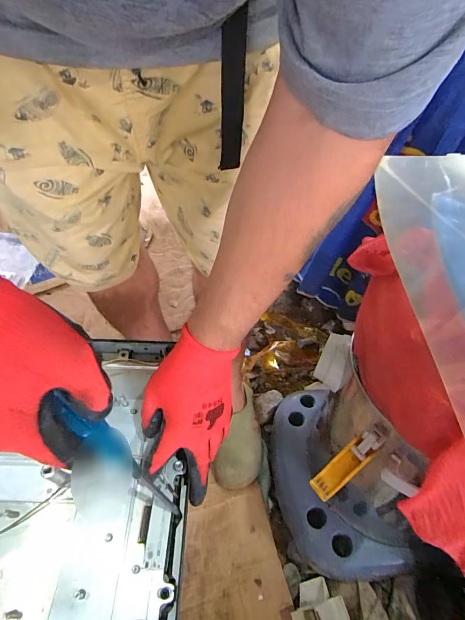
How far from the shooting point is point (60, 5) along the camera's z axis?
0.526ft

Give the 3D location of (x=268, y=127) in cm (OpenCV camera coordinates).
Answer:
(2.6, -13.3, 24.7)

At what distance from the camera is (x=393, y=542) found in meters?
0.592

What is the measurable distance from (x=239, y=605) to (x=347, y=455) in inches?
15.42

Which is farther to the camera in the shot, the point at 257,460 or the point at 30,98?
the point at 257,460

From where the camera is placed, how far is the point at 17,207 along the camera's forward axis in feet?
1.419

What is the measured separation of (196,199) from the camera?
43.7 centimetres

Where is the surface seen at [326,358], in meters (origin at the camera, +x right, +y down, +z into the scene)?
(0.152, 0.078, 0.550)

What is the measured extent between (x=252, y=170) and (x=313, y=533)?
0.626 metres

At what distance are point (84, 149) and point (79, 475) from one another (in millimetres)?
373

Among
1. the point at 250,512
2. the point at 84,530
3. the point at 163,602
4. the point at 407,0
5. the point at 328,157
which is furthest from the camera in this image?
the point at 250,512

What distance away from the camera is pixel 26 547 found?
35.2cm

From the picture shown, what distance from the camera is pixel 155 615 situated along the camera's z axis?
12.64 inches

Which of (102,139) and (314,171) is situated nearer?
(314,171)

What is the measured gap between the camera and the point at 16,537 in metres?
0.357

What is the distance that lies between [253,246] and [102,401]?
6.30 inches

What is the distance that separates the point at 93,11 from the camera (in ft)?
0.537

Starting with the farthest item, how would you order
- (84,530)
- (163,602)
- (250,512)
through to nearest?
(250,512), (84,530), (163,602)

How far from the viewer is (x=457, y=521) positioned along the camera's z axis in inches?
11.99

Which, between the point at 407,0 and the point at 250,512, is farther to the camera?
the point at 250,512

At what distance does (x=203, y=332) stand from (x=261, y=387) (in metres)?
0.573

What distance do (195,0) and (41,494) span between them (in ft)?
1.506

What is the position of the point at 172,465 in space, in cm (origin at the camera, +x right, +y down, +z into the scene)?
(-7.1, 18.3, 39.9)
